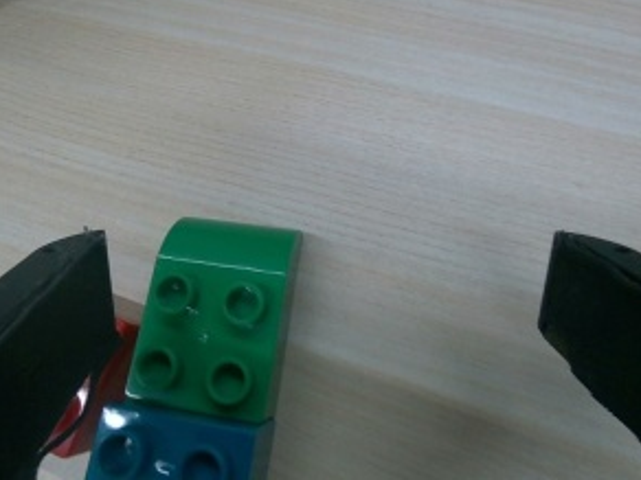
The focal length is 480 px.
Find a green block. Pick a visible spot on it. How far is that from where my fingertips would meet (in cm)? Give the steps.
Where the fingertips would meet: pixel (322, 244), depth: about 11.2 cm
Green block: pixel (205, 367), depth: about 10.3 cm
Ahead = object depth - fingertip depth = 10.3 - 11.2 = -0.9 cm
Right of the fingertips: about -2.6 cm
Down from the fingertips: about 2.6 cm
Total distance = sqrt(ahead^2 + right^2 + down^2) = sqrt((-0.9)^2 + (-2.6)^2 + 2.6^2) = 3.8 cm
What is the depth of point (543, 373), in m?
0.11
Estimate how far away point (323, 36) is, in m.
0.15
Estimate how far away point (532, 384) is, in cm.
11.4
